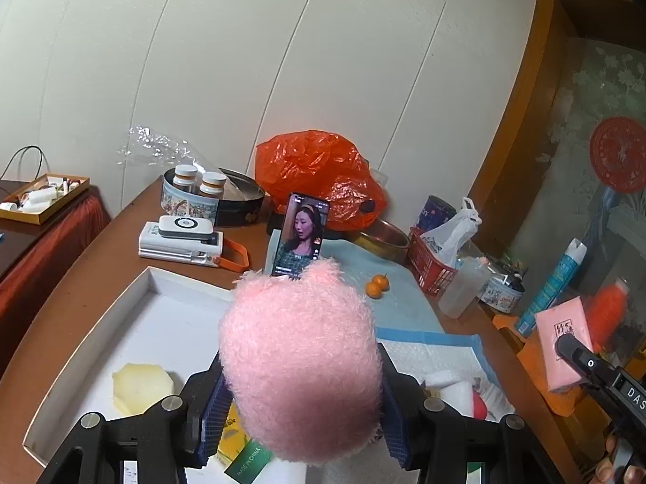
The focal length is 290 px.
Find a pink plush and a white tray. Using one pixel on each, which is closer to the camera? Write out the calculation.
Pink plush: at (298, 349), depth ≈ 8.4 cm
White tray: at (165, 317), depth ≈ 36.0 cm
Compare the depths: 8.4 < 36.0
Closer: pink plush
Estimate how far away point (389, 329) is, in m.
0.512
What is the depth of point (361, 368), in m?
0.084
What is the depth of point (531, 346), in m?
0.623
